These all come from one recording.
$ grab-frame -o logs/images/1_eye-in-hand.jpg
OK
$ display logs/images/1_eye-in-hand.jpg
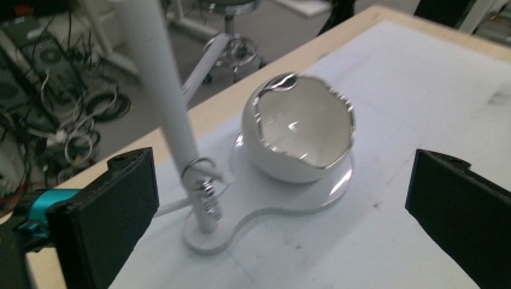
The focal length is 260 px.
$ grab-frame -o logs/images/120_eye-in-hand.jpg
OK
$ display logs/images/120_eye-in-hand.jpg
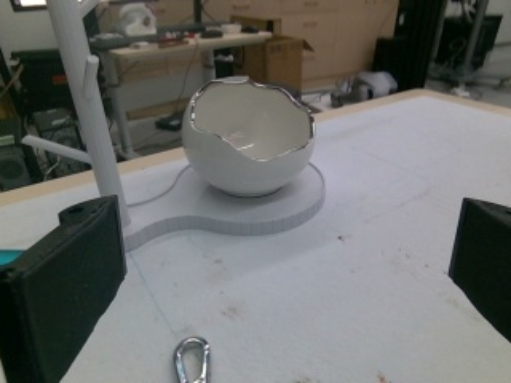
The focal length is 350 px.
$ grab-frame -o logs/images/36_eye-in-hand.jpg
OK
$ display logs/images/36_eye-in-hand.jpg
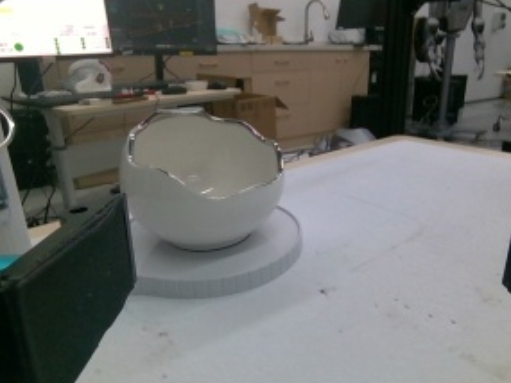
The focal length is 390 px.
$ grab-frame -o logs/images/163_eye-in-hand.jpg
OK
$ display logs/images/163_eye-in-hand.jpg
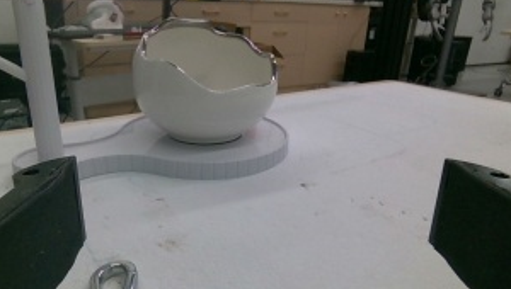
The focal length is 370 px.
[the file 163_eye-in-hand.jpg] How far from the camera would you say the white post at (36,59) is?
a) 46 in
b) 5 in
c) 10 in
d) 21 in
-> c) 10 in
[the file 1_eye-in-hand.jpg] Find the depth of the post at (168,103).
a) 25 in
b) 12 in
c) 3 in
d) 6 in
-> d) 6 in
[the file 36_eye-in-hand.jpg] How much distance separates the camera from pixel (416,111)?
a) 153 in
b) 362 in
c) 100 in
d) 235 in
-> a) 153 in
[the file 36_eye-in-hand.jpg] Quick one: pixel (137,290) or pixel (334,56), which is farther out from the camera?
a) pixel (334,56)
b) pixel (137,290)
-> a) pixel (334,56)
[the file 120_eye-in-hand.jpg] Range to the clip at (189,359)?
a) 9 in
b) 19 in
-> a) 9 in
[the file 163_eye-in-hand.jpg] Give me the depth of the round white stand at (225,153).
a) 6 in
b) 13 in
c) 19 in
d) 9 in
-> b) 13 in
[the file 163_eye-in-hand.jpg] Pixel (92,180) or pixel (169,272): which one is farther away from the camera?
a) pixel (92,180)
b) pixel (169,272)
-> a) pixel (92,180)
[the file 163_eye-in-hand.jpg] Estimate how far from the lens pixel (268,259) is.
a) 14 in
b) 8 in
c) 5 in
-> b) 8 in
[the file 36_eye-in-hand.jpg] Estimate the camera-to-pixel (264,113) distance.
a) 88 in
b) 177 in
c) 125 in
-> a) 88 in
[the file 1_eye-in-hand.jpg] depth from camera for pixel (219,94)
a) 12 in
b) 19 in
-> b) 19 in
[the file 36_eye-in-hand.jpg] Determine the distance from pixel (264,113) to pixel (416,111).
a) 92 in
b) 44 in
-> a) 92 in
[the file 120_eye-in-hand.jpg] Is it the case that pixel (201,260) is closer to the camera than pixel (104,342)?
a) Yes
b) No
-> b) No
